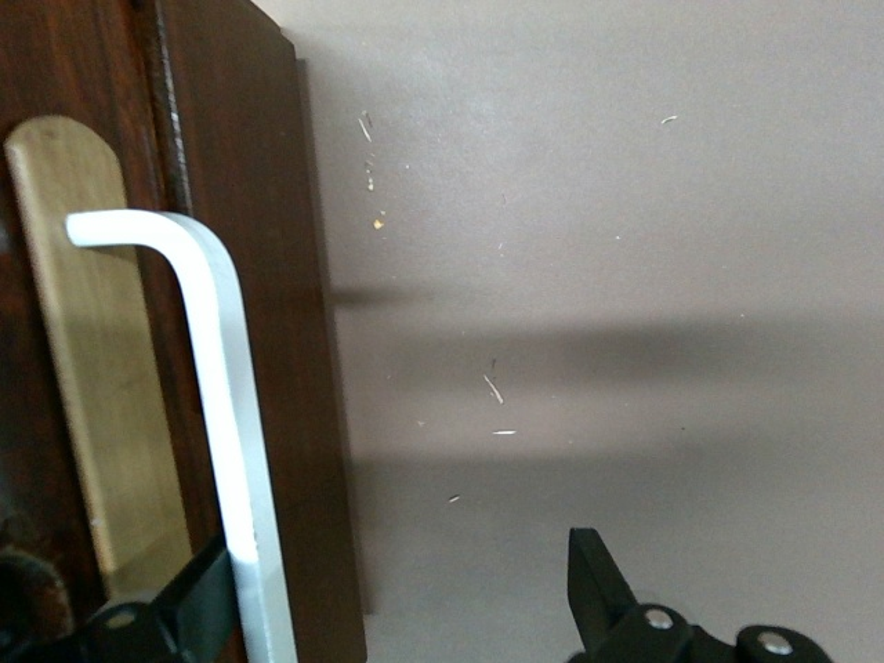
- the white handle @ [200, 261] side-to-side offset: 5 cm left
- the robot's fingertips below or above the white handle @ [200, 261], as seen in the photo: below
